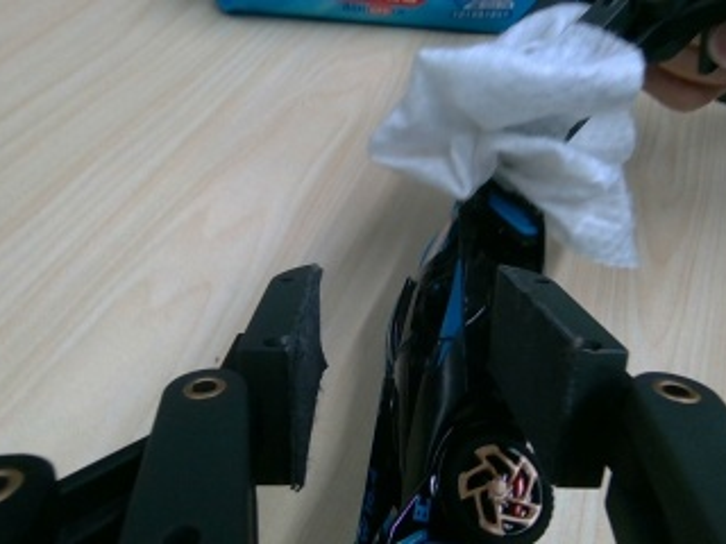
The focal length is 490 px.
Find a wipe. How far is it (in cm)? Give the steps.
Pixel: (500, 96)
Edge pixels: (418, 55), (631, 151)
Apparent size = √((631 - 418)² + (151 - 55)²) = 234 px
Physical size ≈ 5.6 cm
Distance from the camera = focal length · physical size / apparent size = 490 · 5.6 / 234 = 11.7 cm
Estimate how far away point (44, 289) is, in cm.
18.3
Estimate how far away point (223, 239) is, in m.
0.202
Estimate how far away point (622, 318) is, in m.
0.198
